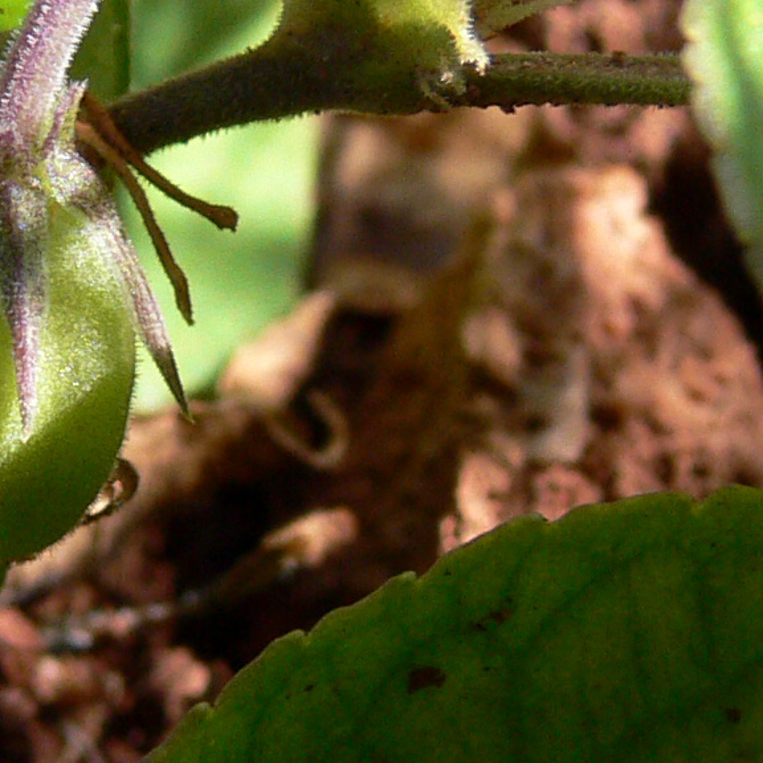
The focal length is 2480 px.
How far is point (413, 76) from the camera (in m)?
0.050
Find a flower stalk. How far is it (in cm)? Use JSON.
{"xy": [44, 133], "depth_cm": 4.7}
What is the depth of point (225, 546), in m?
0.074
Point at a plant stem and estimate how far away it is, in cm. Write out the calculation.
Position in the image: (325, 89)
Edges: (114, 105), (686, 77)
Size in pixels = sqrt((686 - 114)**2 + (105 - 77)**2) = 573 px
Real size ~ 1.2 cm
Depth = focal length * real size / size in pixels = 2480 * 1.2 / 573 = 5.2 cm
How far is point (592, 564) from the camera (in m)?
0.048
